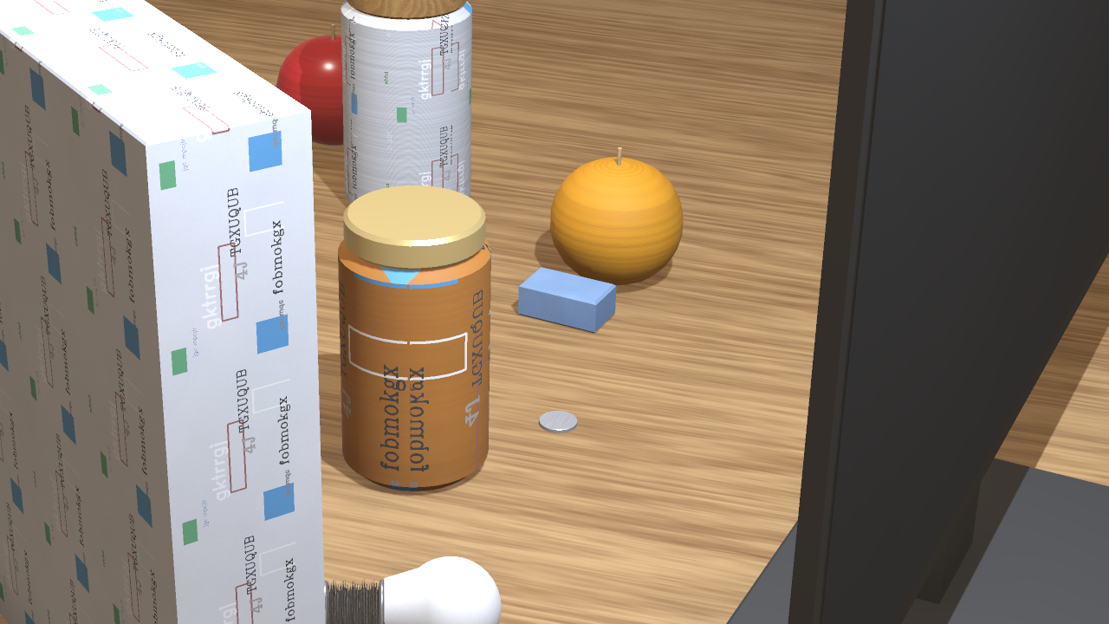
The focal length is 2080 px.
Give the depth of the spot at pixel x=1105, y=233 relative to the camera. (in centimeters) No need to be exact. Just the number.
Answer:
107
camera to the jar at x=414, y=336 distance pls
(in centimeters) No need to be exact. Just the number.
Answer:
96
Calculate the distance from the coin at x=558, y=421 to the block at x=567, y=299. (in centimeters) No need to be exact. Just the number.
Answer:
11
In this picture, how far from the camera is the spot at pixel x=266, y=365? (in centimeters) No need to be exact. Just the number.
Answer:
70
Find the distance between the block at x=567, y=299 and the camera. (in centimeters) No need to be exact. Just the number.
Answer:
116
